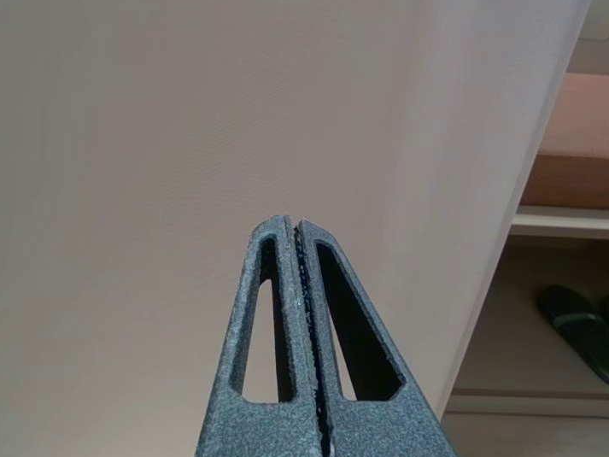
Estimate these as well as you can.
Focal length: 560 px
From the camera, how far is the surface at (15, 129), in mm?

521mm.

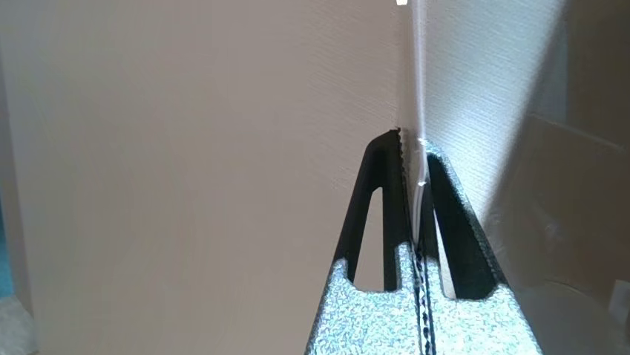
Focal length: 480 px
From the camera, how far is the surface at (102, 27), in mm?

434mm.

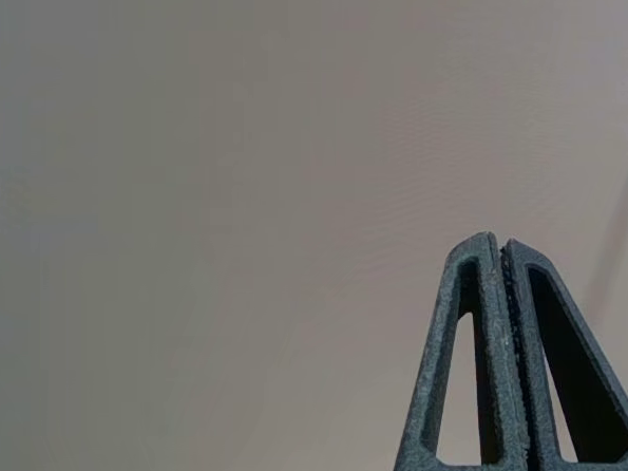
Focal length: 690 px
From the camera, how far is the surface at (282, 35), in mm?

519mm.

